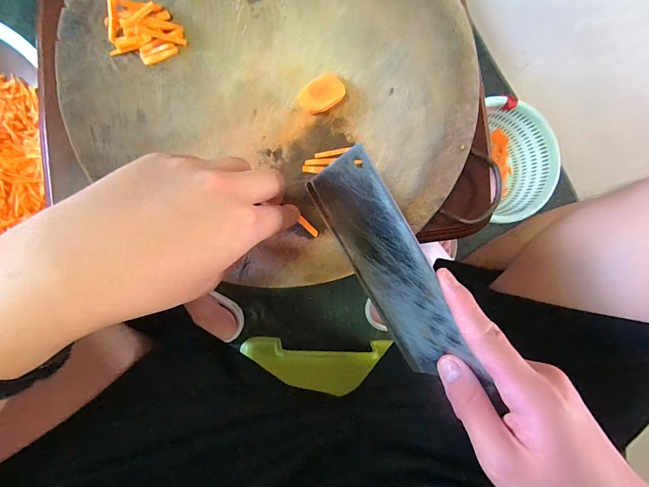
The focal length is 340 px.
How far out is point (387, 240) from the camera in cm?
23.6

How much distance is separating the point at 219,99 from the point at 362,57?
0.418 feet

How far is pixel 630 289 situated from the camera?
0.309m

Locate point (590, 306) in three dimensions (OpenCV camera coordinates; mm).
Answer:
(254, 60, 327)

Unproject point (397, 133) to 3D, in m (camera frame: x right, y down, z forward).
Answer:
(0.063, -0.096, 0.298)

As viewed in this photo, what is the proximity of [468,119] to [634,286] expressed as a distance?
0.211 meters

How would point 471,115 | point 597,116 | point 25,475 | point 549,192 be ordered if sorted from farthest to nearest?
point 597,116 → point 549,192 → point 471,115 → point 25,475

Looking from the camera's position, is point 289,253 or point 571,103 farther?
point 571,103

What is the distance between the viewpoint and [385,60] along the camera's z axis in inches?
11.77

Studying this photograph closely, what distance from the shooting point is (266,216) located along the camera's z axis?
0.682 feet

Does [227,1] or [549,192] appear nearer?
[227,1]

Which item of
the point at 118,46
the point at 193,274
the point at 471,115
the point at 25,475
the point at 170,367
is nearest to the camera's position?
the point at 193,274

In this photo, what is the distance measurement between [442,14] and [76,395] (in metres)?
0.440

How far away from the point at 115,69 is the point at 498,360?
34.7 centimetres

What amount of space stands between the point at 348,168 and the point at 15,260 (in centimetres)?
17.8

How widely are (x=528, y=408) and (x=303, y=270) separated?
178 millimetres

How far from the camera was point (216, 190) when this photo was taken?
0.184 meters

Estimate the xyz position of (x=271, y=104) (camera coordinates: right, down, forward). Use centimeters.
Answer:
(-4.4, -11.7, 28.9)

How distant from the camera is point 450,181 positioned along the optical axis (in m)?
0.301

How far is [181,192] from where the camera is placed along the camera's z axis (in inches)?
7.05

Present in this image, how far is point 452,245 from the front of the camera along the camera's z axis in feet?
2.547

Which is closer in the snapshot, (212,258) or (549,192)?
(212,258)

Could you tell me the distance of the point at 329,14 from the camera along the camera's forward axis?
0.963 feet
